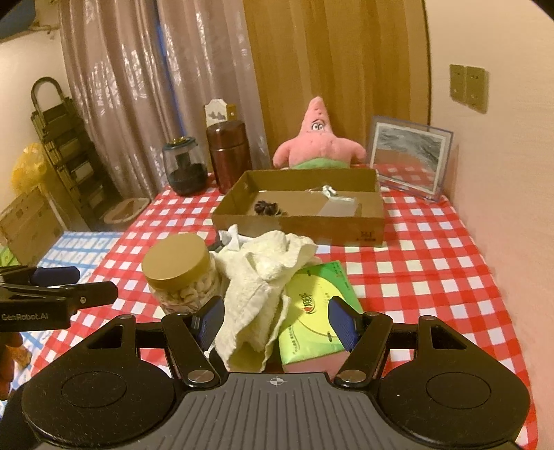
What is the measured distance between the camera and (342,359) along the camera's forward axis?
24.2 cm

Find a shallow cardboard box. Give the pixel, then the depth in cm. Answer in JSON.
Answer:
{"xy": [305, 225], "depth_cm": 46.4}

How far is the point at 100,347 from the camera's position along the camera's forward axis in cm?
6.5

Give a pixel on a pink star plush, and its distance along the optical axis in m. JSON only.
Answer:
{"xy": [319, 138], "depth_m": 0.594}

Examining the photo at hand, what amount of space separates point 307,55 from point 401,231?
0.52m

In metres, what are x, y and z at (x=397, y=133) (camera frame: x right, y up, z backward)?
(0.295, 0.260, -0.547)

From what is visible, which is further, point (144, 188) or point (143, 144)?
point (144, 188)

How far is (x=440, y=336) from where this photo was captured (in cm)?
7.3

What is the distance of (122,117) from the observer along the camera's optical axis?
156.2 centimetres

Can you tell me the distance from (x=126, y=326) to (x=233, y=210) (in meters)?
0.52

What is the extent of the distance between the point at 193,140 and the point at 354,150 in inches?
17.49

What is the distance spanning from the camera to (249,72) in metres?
1.31

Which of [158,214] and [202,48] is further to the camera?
[202,48]

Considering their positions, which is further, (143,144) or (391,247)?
(143,144)

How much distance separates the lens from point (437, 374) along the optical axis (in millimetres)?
51

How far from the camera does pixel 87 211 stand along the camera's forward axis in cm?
178.9

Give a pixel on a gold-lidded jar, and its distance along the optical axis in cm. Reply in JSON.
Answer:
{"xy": [180, 273], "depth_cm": 28.4}

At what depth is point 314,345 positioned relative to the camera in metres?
0.24

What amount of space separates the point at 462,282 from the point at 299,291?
0.29 meters

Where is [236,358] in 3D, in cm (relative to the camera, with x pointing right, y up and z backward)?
(-4.4, -13.0, -26.1)

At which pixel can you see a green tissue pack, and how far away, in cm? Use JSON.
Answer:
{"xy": [315, 308], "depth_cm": 27.3}

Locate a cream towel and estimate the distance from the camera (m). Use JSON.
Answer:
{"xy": [263, 273], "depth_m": 0.265}
